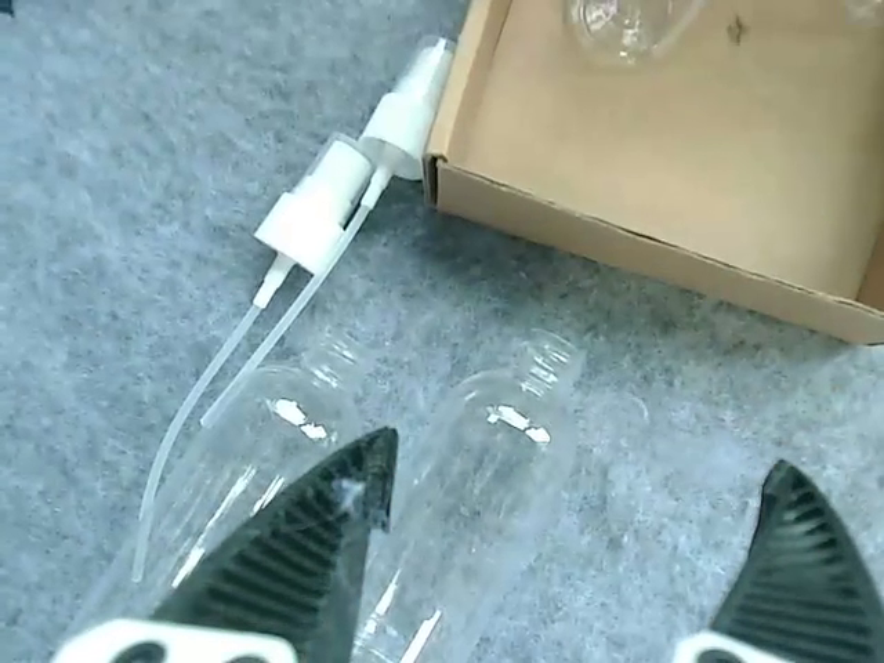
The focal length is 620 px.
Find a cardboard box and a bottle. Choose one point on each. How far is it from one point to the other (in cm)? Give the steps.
Cardboard box: at (716, 169), depth ≈ 20.7 cm
Bottle: at (464, 535), depth ≈ 19.5 cm
Offset across the image ≈ 14.4 cm
Depth offset = 20.7 - 19.5 = 1.2 cm
Distance = √(offset across the image² + depth offset²) = √(14.4² + 1.2²) = 14.4 cm
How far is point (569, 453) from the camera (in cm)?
19.8
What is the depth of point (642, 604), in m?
0.194
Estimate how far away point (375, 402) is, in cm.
19.8
